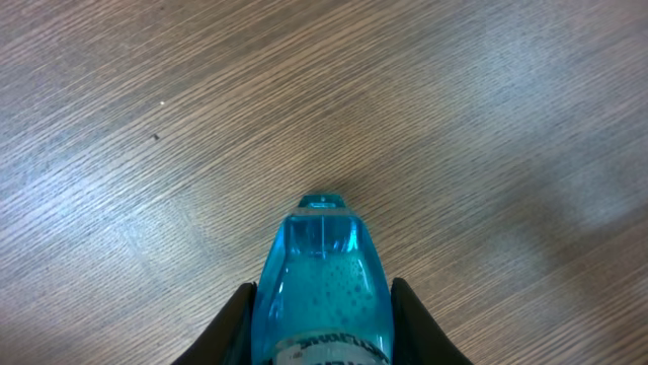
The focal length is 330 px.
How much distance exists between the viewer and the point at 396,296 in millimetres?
84

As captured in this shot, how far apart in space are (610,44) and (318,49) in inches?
8.11

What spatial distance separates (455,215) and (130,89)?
22.2 cm

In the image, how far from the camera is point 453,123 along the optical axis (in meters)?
0.220

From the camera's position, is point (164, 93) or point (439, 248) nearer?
point (164, 93)

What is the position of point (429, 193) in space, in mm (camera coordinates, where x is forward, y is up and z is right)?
(224, -7, 72)

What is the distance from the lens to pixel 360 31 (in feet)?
0.666

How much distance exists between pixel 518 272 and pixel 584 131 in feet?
0.370

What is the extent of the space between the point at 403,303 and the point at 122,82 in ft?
0.639

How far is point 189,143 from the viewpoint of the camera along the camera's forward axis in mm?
198

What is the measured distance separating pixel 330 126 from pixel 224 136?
66 millimetres

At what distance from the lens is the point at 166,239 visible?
20.5cm

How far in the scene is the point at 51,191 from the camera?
191mm

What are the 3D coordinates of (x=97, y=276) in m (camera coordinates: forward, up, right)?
(0.202, -0.058, -0.141)

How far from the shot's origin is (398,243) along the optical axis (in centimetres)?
22.6

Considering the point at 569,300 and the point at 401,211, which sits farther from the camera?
the point at 569,300

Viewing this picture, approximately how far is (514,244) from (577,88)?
0.390 feet

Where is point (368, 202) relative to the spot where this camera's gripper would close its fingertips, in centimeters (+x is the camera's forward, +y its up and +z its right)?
(12.4, 2.1, 3.0)

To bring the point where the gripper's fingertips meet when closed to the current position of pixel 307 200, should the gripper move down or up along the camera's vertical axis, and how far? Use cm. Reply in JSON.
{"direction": "up", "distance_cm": 2.3}

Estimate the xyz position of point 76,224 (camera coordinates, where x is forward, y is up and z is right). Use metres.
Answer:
(0.196, -0.025, -0.150)

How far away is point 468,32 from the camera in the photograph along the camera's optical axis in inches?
8.37

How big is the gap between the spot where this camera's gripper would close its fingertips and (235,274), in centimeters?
13.4

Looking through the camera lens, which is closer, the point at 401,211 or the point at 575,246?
the point at 401,211

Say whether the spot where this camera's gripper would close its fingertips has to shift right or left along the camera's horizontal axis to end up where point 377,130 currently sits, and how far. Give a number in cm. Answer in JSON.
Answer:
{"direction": "right", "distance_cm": 3.5}

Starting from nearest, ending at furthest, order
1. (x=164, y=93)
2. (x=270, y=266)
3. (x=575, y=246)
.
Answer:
(x=270, y=266) → (x=164, y=93) → (x=575, y=246)

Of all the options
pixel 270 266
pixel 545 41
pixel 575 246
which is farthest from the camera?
pixel 575 246

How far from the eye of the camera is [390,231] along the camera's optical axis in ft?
0.736
